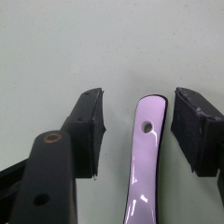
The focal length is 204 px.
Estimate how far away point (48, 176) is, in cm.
5.6
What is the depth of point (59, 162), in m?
0.061
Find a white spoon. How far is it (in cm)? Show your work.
Pixel: (142, 158)
Opposite edges: (131, 158), (157, 160)
Apparent size = √((157 - 131)² + (160 - 158)²) = 26 px
Real size ≈ 1.4 cm
Distance from the camera = focal length × real size / apparent size = 204 × 1.4 / 26 = 11.0 cm
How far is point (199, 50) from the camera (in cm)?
11.0
